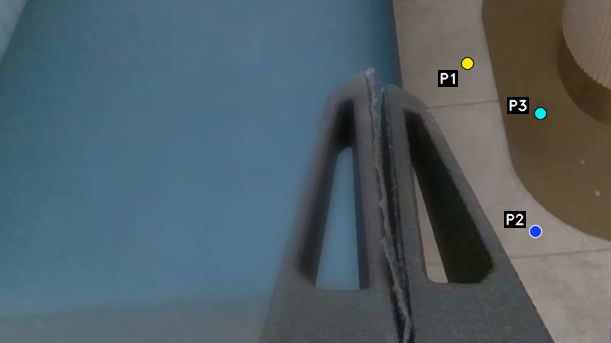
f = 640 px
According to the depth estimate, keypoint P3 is one hundred eighteen centimetres from the camera.
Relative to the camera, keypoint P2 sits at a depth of one hundred six centimetres.
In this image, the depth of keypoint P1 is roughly one hundred twenty-eight centimetres.
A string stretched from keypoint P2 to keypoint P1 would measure thirty-nine centimetres.
